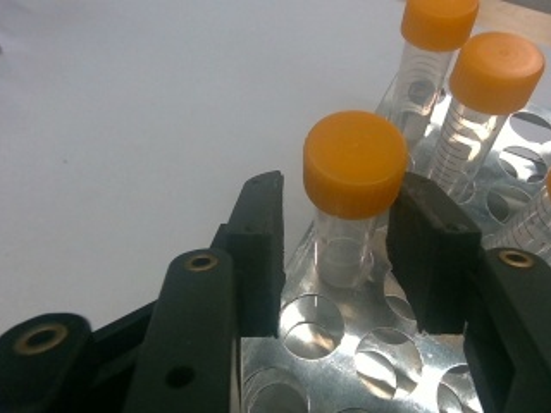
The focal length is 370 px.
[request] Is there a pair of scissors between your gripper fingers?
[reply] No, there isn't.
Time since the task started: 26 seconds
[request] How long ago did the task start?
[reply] 26 seconds ago
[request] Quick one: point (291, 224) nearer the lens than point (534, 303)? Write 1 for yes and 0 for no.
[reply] 0
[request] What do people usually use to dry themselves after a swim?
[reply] A towel
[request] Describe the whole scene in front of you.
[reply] My two dark gripper fingers are on either side of a clear tube with an orange cap. The tube is at a shiny metal rack with round holes, and more tubes with orange caps stand to the right. A plain, pale surface fills the left side of the view.
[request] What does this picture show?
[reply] It shows a dark two-fingered gripper around an orange-capped clear tube at a metal rack holding similar tubes.
